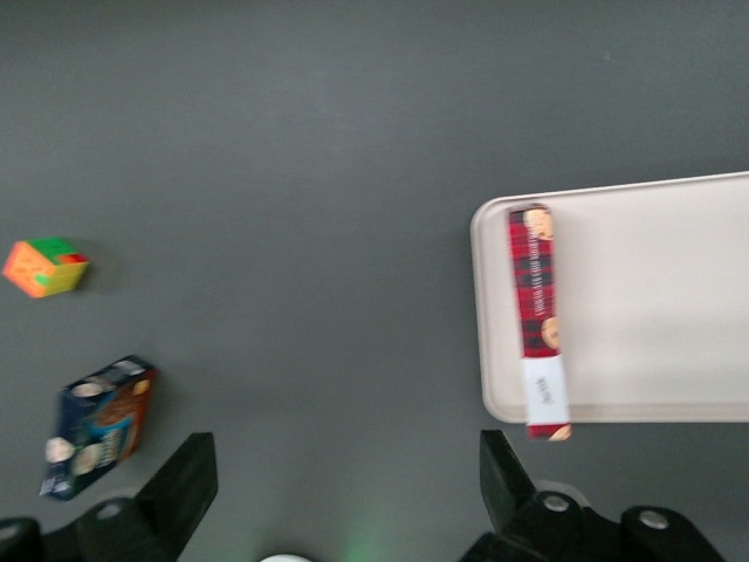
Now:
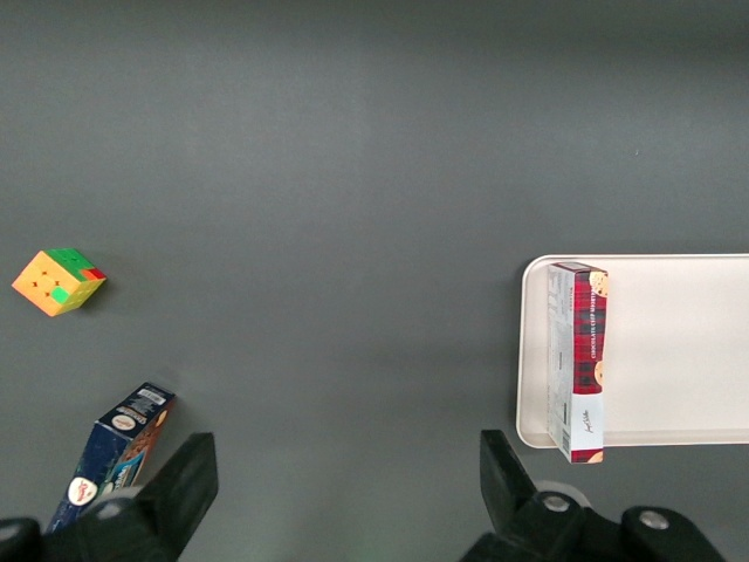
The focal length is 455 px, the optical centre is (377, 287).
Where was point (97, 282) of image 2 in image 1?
[80, 266]
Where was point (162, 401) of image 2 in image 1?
[138, 371]
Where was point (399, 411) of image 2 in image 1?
[359, 380]
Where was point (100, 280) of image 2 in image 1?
[81, 263]
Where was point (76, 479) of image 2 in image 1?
[54, 438]
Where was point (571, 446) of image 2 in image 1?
[530, 419]
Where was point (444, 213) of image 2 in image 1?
[379, 164]
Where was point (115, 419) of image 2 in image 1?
[80, 387]
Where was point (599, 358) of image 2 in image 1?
[549, 315]
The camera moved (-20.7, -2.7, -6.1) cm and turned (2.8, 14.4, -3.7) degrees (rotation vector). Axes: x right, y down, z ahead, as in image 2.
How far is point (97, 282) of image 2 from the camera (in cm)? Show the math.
In image 1: (80, 266)
Lens distortion: small
With the camera's turn undone = (80, 266) rotated by (-2.8, -14.4, 3.7) degrees = (-117, 258)
Shift in x = -117 − 97 = -214 px
Pixels from centre = -117 − 377 = -494 px
Depth = (focal length × move right − pixels from centre × move ahead) ÷ shift = (455 × (-20.7) − (-494) × (-6.1)) ÷ (-214) = (-9418.5 − 3013.4) ÷ (-214) = -12431.9 ÷ (-214) = 58.1 cm
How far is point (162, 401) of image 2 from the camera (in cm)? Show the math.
In image 1: (138, 371)
Lens distortion: small
With the camera's turn undone = (138, 371) rotated by (-2.8, -14.4, 3.7) degrees = (-46, 390)
Shift in x = -46 − 162 = -208 px
Pixels from centre = -46 − 377 = -423 px
Depth = (focal length × move right − pixels from centre × move ahead) ÷ shift = (455 × (-20.7) − (-423) × (-6.1)) ÷ (-208) = (-9418.5 − 2580.3) ÷ (-208) = -11998.8 ÷ (-208) = 57.7 cm
